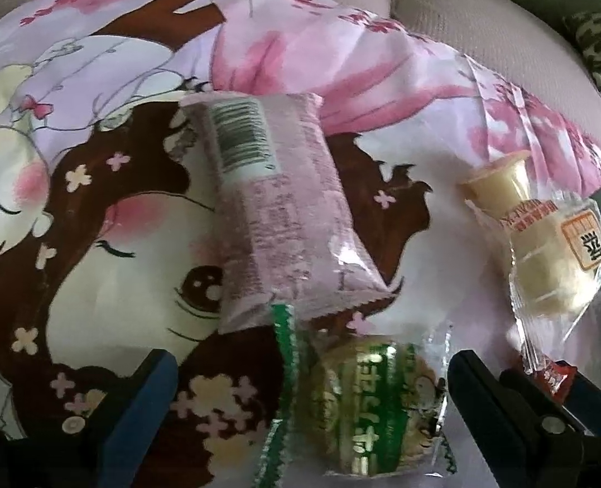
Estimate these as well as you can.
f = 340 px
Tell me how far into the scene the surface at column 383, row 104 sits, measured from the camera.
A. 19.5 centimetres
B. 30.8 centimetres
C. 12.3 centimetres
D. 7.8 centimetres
A. 19.5 centimetres
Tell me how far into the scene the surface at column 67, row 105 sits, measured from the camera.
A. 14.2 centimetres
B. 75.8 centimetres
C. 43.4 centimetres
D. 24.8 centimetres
A. 14.2 centimetres
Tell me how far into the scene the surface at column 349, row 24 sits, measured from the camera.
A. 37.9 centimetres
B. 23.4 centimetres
B. 23.4 centimetres
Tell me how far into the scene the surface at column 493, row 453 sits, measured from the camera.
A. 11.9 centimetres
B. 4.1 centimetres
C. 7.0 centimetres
C. 7.0 centimetres
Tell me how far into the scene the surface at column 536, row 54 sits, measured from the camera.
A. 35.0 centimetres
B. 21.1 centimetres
A. 35.0 centimetres
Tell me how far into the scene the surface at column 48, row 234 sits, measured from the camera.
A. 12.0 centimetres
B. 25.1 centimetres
A. 12.0 centimetres
